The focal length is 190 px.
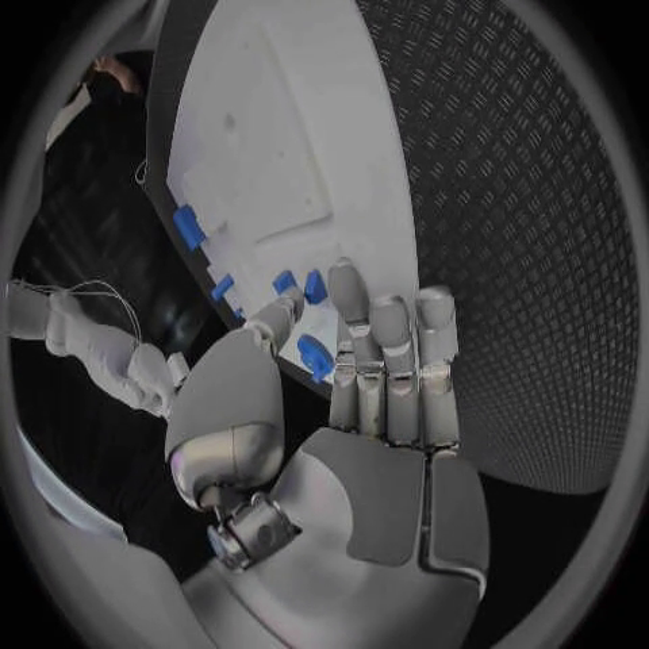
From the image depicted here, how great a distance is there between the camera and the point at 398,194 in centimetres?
8.4

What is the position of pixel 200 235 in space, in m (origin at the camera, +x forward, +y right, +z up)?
(0.246, -0.207, 0.116)

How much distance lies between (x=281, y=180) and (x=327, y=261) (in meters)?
0.06

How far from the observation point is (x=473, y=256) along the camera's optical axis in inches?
3.14

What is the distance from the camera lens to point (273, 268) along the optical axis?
184mm

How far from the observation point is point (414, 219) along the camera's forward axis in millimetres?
90

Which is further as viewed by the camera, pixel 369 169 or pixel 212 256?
pixel 212 256

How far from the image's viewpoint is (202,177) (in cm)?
14.9

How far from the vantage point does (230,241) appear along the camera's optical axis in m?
0.21

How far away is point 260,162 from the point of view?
107mm

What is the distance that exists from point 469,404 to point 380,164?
0.19 metres

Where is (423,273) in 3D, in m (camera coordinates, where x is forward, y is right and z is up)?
(0.107, 0.062, 0.026)

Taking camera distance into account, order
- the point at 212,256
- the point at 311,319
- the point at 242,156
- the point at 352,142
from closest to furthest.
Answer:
the point at 352,142 < the point at 242,156 < the point at 311,319 < the point at 212,256

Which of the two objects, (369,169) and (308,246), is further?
(308,246)

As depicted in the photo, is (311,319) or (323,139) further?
(311,319)

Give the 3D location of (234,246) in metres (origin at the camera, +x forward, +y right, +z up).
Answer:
(0.218, -0.123, 0.082)

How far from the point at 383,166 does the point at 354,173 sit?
0.055 ft

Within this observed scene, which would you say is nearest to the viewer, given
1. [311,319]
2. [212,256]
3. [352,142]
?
[352,142]

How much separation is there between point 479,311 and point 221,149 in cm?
22.2

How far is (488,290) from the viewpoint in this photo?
0.08 m

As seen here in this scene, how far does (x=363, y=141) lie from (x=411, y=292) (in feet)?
0.26

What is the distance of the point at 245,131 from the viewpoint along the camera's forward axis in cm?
9.5

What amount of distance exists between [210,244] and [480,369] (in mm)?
387
